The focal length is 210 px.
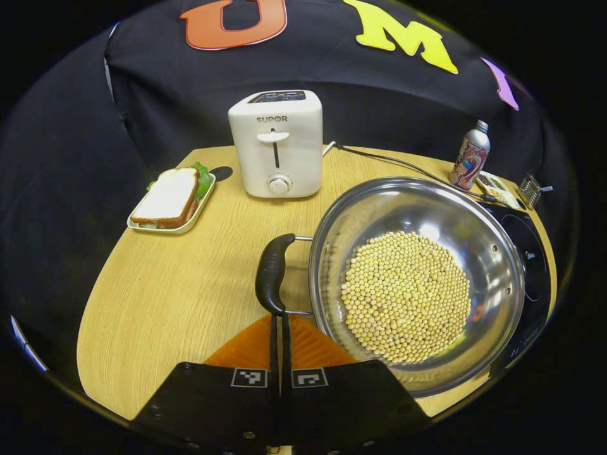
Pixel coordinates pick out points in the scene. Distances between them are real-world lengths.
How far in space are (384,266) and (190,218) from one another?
0.264 m

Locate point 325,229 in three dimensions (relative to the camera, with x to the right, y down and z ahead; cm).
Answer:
(1.9, 0.2, 17.4)

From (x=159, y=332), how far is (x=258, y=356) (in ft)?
0.528

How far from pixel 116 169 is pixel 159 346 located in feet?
1.828

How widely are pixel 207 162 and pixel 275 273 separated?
368 mm

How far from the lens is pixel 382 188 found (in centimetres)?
21.3

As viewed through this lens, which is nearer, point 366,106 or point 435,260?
point 435,260

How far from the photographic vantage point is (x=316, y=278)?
0.146m

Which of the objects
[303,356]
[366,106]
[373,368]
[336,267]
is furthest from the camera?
[366,106]

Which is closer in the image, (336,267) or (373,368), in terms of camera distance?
(373,368)

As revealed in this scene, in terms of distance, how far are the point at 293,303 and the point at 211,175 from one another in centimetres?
26.9

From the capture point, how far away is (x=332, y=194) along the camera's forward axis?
0.311 m

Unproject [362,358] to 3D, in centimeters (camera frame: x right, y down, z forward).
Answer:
(6.1, 14.1, 15.0)

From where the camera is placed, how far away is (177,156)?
49.3 cm

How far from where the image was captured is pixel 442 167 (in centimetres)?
39.5

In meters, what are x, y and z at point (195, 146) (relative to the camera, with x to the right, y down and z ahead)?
(-0.309, -0.273, 0.484)

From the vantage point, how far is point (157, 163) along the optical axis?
19.28 inches

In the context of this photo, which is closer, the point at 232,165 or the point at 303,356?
the point at 303,356

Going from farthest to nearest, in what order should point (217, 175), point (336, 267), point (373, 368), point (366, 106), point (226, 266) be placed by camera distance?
point (366, 106) > point (217, 175) > point (226, 266) > point (336, 267) > point (373, 368)

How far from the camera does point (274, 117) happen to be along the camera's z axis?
195 millimetres

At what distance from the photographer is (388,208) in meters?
0.229

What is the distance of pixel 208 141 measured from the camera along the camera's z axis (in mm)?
481

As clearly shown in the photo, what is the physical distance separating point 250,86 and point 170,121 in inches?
9.96
